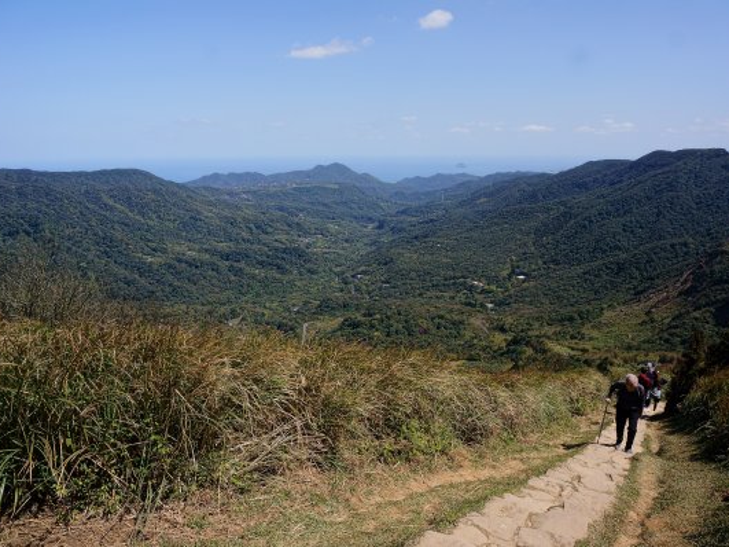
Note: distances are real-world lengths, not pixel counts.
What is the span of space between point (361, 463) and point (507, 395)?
360 cm

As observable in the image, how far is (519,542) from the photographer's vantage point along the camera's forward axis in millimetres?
4147

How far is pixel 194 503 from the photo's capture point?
14.1 ft

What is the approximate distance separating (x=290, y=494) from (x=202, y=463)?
0.86 meters

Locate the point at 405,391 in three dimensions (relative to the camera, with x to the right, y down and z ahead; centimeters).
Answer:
(54, 154, 669)

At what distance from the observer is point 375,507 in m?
4.83

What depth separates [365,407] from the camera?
20.0ft

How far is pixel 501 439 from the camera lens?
7522mm

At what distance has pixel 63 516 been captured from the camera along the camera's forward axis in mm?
3863

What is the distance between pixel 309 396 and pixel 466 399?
269 cm

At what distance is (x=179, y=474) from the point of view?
4389mm

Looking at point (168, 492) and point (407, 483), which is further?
point (407, 483)

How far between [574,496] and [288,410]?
3.13 m

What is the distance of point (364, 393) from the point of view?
247 inches

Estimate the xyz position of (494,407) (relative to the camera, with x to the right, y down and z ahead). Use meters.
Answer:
(2.00, 2.06, 7.81)

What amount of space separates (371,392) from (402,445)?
2.44 feet

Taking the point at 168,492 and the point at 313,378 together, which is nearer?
the point at 168,492

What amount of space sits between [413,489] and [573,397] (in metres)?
7.00

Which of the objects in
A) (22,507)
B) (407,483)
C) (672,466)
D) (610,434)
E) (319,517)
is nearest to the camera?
(22,507)

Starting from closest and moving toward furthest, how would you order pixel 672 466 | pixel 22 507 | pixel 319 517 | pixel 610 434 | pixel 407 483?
pixel 22 507 < pixel 319 517 < pixel 407 483 < pixel 672 466 < pixel 610 434

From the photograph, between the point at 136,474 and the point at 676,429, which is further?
the point at 676,429

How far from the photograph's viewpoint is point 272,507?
4499 mm

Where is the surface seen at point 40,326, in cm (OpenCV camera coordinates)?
(-338, 55, 536)
